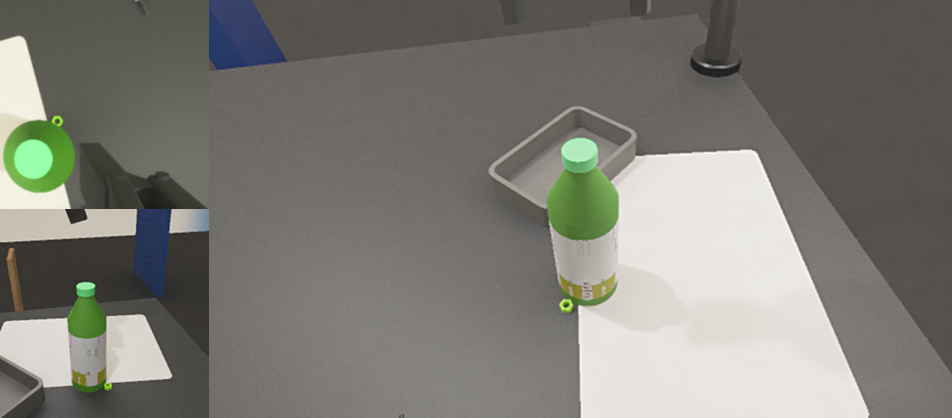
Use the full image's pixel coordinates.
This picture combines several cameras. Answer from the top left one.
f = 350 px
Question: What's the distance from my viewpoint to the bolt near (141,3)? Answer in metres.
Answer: Maybe 0.506 m.

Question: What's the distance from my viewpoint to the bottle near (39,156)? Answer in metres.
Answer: Maybe 0.280 m.

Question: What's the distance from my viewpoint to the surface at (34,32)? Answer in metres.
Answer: Maybe 0.493 m.

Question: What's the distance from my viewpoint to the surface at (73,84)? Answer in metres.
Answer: Maybe 0.492 m.

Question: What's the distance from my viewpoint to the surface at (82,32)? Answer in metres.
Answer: Maybe 0.501 m.

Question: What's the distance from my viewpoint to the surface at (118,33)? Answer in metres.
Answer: Maybe 0.506 m.

